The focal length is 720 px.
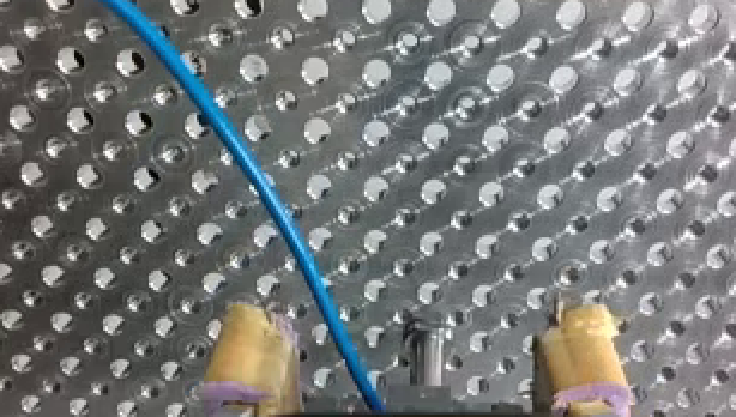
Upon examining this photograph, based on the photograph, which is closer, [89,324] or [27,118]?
[27,118]

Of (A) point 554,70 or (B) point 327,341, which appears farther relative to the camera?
(B) point 327,341

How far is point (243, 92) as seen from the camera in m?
0.239

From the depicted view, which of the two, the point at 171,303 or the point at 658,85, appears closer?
the point at 658,85

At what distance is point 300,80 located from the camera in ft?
0.773

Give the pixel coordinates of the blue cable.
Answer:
(245,161)

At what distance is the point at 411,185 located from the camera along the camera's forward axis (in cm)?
24.6

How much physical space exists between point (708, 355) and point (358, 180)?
5.69 inches

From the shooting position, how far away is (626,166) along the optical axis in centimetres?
23.6

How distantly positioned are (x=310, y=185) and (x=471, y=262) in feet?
0.206

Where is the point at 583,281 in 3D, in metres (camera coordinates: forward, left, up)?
(0.253, -0.077, -0.026)

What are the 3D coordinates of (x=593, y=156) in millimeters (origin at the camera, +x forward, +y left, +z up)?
(236, -75, 17)

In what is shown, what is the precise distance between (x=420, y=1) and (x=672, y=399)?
0.575 feet

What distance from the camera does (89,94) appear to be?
0.804 ft

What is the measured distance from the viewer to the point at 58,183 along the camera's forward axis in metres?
0.259

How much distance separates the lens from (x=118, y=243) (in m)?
0.265

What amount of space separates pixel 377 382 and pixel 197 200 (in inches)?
3.82

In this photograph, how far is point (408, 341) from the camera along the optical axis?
0.267 m
